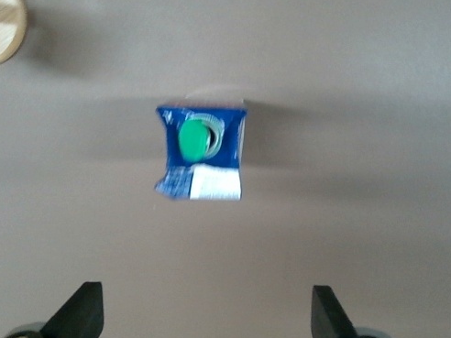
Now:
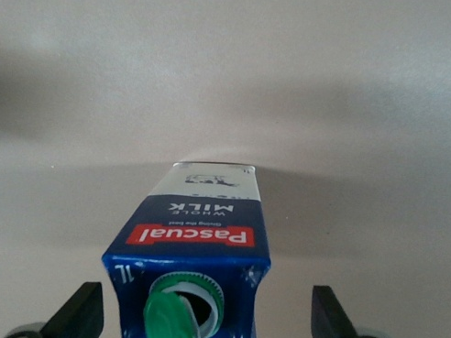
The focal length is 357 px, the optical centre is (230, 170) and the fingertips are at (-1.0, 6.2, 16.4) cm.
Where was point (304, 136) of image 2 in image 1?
[279, 78]
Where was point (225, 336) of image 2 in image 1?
[222, 152]
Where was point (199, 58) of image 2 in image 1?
[205, 20]
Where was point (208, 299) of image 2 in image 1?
[215, 131]
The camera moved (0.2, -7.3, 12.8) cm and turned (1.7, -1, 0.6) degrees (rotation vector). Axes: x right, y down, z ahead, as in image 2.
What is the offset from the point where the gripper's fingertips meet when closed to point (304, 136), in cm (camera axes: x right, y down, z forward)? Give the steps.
Same point in image 1: (279, 78)
Lens distortion: small
Corrected for the turn = (279, 78) rotated by (-1.7, 1, -0.6) degrees = (284, 88)
Shift in y = 88 - 136 = -48 px
Pixels from centre = 88 - 170 = -82 px
Depth = (focal length · move down - pixels from centre · move ahead) / shift = (357 · (-7.3) - (-82) · 12.8) / (-48) = (-2606.1 - (-1049.6)) / (-48) = -1556.5 / (-48) = 32.4 cm
Right of the camera = (x - centre x) · depth / focal length = (304 - 230) · 32.4 / 357 = 6.7 cm
Down from the camera = (y - centre y) · depth / focal length = (136 - 170) · 32.4 / 357 = -3.1 cm
From the fingertips = (right, down, depth) - fingertips = (6.7, -3.1, 32.4) - (-1.0, 6.2, 16.4) = (7.7, -9.3, 16.0) cm
Is that point where the fingertips would close? no
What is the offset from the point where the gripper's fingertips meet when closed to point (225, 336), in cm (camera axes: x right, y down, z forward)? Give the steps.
Same point in image 1: (222, 152)
Lens distortion: small
Corrected for the turn = (222, 152) rotated by (-1.7, 1, -0.6) degrees = (228, 163)
Shift in y = 163 - 336 = -173 px
Pixels from centre = 163 - 170 = -7 px
Depth = (focal length · move down - pixels from centre · move ahead) / shift = (357 · (-7.3) - (-7) · 12.8) / (-173) = (-2606.1 - (-89.6)) / (-173) = -2516.5 / (-173) = 14.5 cm
Right of the camera = (x - centre x) · depth / focal length = (225 - 230) · 14.5 / 357 = -0.2 cm
Down from the camera = (y - centre y) · depth / focal length = (336 - 170) · 14.5 / 357 = 6.7 cm
From the fingertips = (right, down, depth) - fingertips = (-0.2, 6.7, 14.5) - (-1.0, 6.2, 16.4) = (0.8, 0.5, -1.9) cm
Is that point where the fingertips would close? yes
